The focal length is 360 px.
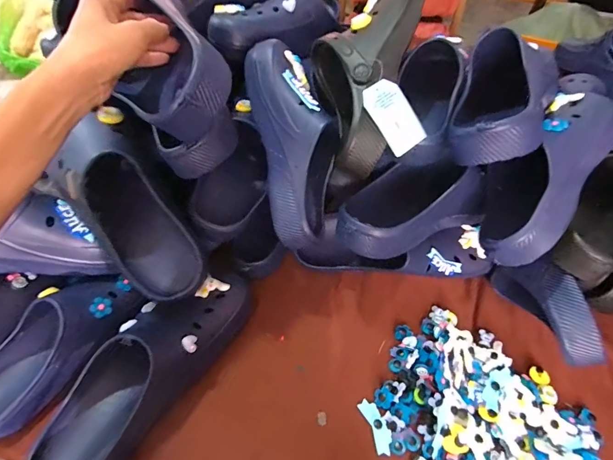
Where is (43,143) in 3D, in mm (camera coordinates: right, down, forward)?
(-198, -65, 282)

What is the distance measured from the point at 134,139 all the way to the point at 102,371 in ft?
0.976

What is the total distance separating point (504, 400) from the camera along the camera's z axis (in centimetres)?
45.0

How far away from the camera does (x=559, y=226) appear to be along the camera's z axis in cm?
38.4

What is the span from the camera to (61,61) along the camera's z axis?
0.267 metres

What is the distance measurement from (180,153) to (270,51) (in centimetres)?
17.8

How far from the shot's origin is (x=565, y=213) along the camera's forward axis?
386mm

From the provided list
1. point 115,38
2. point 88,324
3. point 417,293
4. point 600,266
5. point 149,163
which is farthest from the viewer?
point 417,293

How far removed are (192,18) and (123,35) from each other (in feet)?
0.950

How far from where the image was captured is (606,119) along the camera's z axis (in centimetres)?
43.7

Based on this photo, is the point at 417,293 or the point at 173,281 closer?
the point at 173,281

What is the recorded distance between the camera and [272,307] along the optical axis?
20.88 inches

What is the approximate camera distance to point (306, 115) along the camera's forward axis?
435 millimetres

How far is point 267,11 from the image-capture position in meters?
0.518

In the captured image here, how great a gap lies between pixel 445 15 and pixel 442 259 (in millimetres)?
1002

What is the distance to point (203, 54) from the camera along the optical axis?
13.12 inches

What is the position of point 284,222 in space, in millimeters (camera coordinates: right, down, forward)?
(-27, -10, 459)

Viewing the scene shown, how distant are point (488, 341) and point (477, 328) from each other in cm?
2.3

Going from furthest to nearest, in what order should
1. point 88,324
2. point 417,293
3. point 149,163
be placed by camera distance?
1. point 417,293
2. point 149,163
3. point 88,324

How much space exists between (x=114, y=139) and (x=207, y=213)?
147 millimetres

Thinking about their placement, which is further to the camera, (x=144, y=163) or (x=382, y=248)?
(x=144, y=163)

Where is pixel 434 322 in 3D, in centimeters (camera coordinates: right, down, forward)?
(18.9, 13.5, 53.0)

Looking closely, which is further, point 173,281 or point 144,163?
point 144,163
